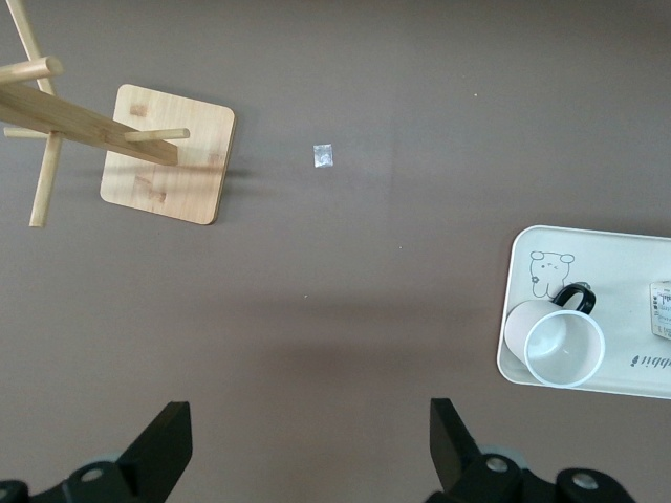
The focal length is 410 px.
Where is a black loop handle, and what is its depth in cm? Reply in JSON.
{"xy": [569, 290], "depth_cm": 53.6}
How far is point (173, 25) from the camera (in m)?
0.535
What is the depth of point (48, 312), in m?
0.577
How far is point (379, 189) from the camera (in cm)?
54.7
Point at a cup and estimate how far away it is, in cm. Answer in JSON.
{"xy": [558, 341], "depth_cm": 55.8}
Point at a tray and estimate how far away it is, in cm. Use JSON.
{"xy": [621, 264], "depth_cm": 54.4}
